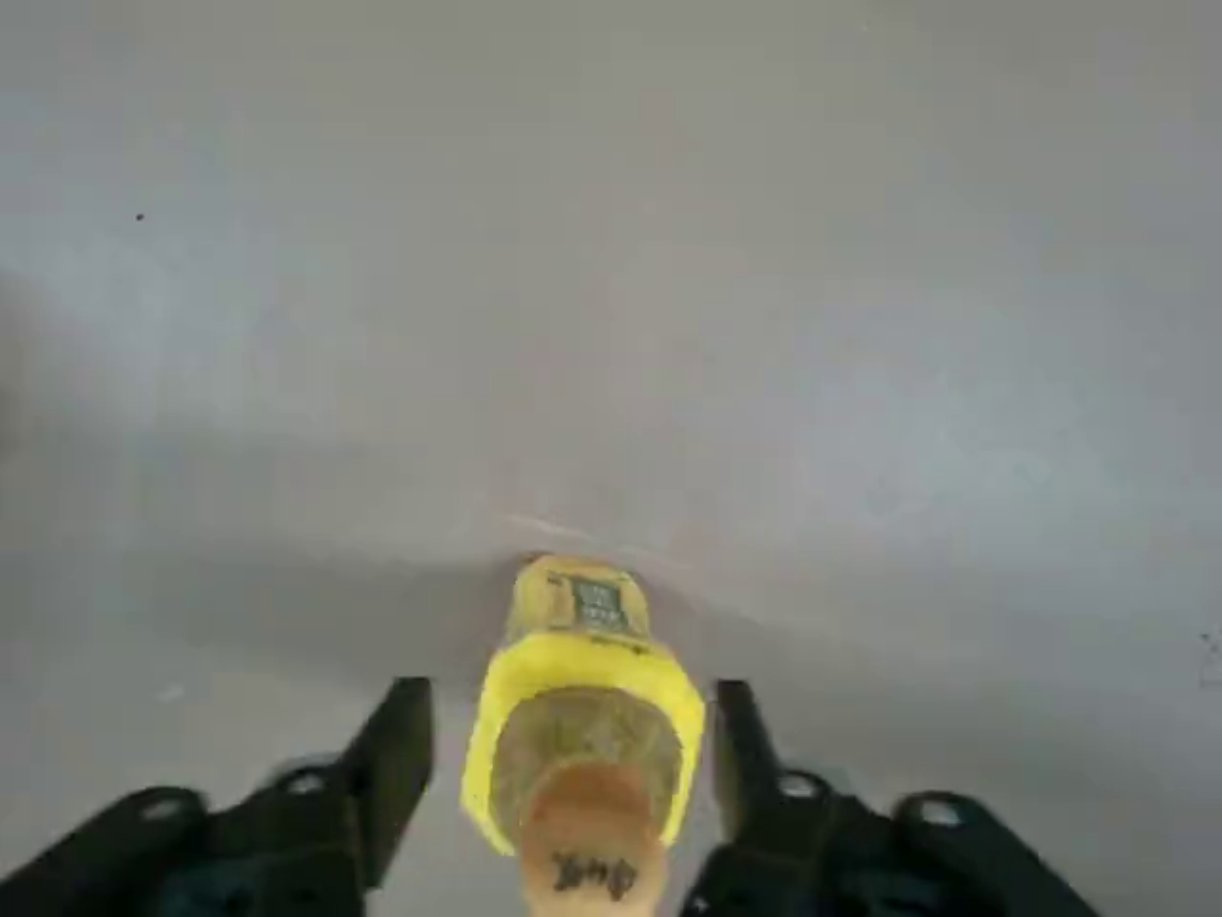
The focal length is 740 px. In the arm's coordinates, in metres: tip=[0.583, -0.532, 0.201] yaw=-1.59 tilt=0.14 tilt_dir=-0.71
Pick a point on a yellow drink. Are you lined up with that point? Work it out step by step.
Yellow drink: at (581, 696)
Spot straight below the gripper: (573, 691)
Gap right in the picture ~ 0.002 m
Gap up in the picture ~ -0.002 m
Picture right, in the arm's axes = (cos(yaw), sin(yaw)) = (cos(-1.59), sin(-1.59)) = (-0.019, -1.000)
Picture up, in the arm's axes = (-sin(yaw), cos(yaw)) = (1.000, -0.019)
Move = gap right * picture right + gap up * picture up = 0.002 * (-0.019, -1.000) + (-0.002) * (1.000, -0.019) = (-0.002, -0.002) m
Goal = tip + move = (0.583, -0.532) + (-0.002, -0.002) = (0.581, -0.534) m
Length of the move = sqrt((-0.002)**2 + (-0.002)**2) = 0.003 m
Lined up (within 0.02 m)? 0.003 < 0.02, so yes
